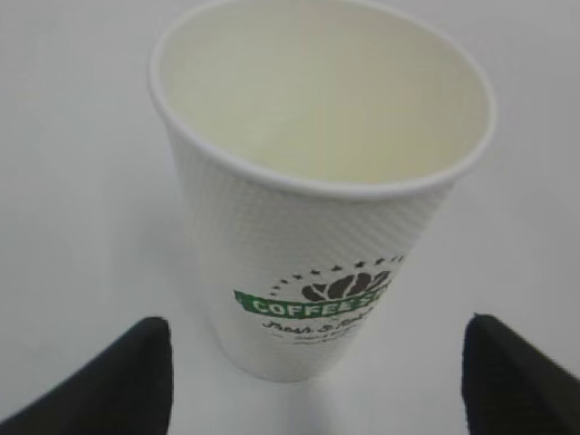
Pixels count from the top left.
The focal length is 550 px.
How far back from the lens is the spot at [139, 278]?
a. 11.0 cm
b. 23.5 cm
b. 23.5 cm
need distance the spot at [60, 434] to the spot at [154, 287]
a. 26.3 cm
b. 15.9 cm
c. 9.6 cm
b. 15.9 cm
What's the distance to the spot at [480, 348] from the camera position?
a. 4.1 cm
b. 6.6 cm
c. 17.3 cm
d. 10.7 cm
d. 10.7 cm
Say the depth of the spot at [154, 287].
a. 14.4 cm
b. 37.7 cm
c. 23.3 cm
c. 23.3 cm
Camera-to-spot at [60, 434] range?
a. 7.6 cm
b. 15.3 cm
a. 7.6 cm
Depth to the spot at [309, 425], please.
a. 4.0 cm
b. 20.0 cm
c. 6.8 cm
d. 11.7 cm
b. 20.0 cm
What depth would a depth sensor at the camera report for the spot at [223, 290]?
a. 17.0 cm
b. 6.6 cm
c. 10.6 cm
a. 17.0 cm
